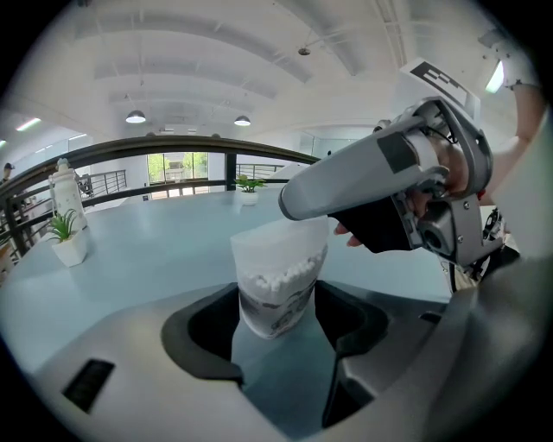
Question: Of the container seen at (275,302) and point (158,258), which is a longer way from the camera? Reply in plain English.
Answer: Farther: point (158,258)

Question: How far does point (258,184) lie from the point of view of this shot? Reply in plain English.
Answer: It's roughly 40.2 centimetres from the lens.

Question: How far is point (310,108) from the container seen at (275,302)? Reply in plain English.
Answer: I'd say 442.7 centimetres.

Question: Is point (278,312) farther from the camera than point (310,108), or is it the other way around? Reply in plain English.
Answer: Point (310,108) lies farther out.

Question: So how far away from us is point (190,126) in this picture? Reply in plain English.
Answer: Roughly 418.9 centimetres.

